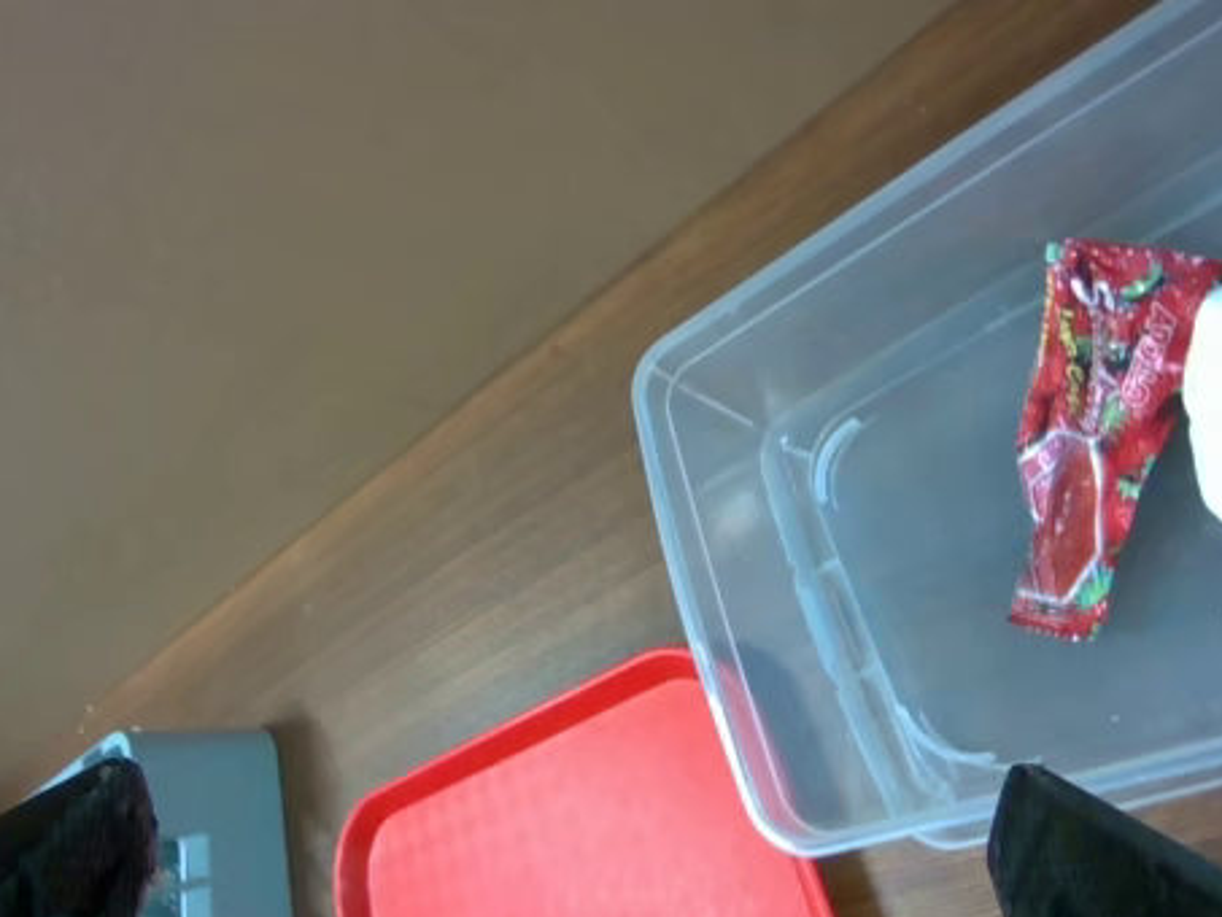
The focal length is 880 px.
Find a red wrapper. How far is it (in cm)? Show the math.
Pixel: (1128, 292)
Endpoints: (1074, 638), (1143, 248)
Size in pixels = √((1143 − 1074)² + (638 − 248)²) = 396 px
Actual size ≈ 13.4 cm
Distance from the camera = focal length × actual size ÷ size in pixels = 880 × 13.4 ÷ 396 = 29.8 cm
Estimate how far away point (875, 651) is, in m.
0.349
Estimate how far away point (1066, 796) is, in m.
0.083
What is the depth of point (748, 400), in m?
0.365
